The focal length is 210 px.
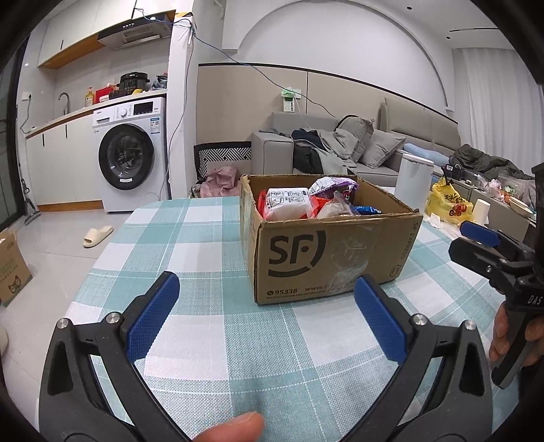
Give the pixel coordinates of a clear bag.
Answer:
(335, 209)

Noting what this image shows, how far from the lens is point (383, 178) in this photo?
5.688 ft

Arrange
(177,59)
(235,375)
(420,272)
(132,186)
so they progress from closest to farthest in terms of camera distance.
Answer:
(235,375) → (420,272) → (177,59) → (132,186)

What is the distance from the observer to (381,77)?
222.4cm

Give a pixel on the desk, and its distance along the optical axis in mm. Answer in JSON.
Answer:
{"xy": [190, 326], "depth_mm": 222}

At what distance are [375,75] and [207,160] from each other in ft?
8.664

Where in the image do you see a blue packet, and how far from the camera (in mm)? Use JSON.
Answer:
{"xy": [369, 210], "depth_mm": 317}

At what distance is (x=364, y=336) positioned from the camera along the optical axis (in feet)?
0.692

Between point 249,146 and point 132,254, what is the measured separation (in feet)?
7.204

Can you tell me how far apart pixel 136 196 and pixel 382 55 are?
144.82 inches

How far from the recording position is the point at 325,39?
199.3 centimetres

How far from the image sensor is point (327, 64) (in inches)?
84.11

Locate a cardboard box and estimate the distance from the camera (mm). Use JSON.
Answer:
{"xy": [326, 258], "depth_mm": 240}

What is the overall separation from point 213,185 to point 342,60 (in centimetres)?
238.1

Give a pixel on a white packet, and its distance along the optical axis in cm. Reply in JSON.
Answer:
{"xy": [287, 204], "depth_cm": 24.9}

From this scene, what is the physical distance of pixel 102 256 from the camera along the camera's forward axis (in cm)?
31.6

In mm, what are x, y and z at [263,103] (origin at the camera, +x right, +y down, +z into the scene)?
(-25, -1335, 2306)

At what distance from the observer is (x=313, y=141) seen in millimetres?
1820

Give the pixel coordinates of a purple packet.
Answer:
(335, 187)

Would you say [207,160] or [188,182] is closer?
[188,182]

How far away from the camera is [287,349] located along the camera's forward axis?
202 mm

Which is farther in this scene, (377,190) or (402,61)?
(402,61)

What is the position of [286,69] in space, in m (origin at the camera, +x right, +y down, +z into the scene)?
(0.256, -1.780, 2.131)
